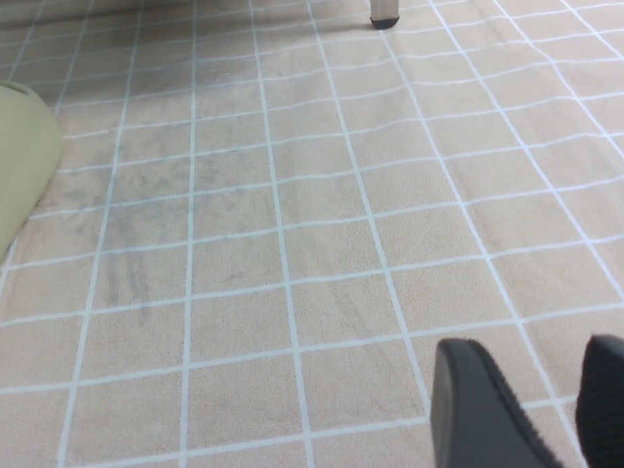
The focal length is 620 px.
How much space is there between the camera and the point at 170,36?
0.55 m

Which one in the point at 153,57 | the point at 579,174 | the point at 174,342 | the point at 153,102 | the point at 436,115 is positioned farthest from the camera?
the point at 153,57

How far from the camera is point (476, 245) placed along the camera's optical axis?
319 millimetres

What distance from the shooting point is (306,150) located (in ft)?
1.30

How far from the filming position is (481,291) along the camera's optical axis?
29.6cm

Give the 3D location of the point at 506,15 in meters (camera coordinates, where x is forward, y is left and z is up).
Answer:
(0.503, -0.154, 0.173)

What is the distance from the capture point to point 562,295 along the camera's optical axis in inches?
11.47

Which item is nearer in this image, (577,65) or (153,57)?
(577,65)

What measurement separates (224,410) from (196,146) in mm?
207

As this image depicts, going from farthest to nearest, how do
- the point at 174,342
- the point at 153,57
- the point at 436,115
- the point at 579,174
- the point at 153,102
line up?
the point at 153,57, the point at 153,102, the point at 436,115, the point at 579,174, the point at 174,342

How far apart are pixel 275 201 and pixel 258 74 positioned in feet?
0.51

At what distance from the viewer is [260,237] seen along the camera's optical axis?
34.0cm

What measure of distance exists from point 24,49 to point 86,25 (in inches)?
2.47

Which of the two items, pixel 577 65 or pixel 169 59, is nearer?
pixel 577 65

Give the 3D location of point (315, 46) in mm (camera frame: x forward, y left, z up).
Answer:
(500, -3, 151)

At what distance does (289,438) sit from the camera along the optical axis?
248 millimetres

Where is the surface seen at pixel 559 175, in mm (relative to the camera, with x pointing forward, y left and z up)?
(356, -139, 33)

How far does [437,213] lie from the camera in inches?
13.36

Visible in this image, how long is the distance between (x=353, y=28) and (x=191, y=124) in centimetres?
17.1

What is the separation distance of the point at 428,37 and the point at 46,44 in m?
0.35

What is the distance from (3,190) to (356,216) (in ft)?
0.63

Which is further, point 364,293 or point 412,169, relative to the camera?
point 412,169

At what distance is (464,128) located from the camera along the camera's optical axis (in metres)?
0.40
